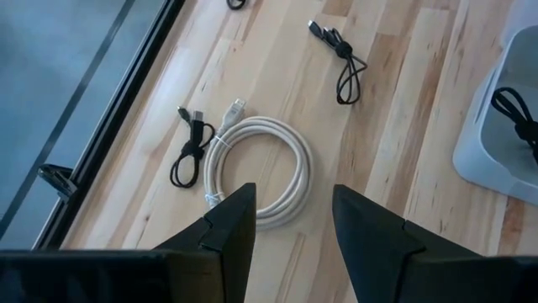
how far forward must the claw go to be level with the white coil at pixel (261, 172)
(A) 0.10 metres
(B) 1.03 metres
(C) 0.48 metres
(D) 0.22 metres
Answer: (D) 0.22 metres
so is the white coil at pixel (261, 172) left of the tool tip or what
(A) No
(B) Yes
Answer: (B) Yes
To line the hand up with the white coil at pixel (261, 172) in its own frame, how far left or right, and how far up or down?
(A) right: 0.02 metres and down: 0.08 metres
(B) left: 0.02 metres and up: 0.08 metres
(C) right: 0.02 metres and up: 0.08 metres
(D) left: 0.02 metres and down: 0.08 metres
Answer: (D) left: 0.02 metres and down: 0.08 metres
